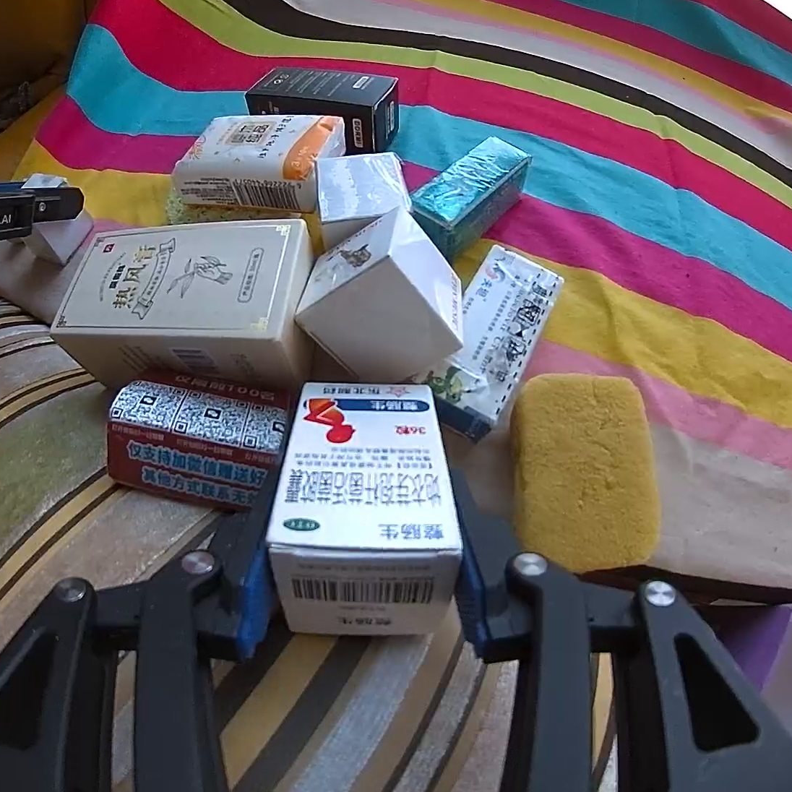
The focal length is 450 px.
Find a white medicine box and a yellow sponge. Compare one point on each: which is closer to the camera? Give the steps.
White medicine box: at (366, 547), depth ≈ 8.4 cm
Yellow sponge: at (586, 508), depth ≈ 12.0 cm
Compare the depths: 8.4 < 12.0
Answer: white medicine box
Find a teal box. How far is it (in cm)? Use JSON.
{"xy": [466, 198], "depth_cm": 17.6}
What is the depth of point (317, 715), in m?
0.08
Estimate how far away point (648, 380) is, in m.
0.17
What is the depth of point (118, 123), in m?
0.28
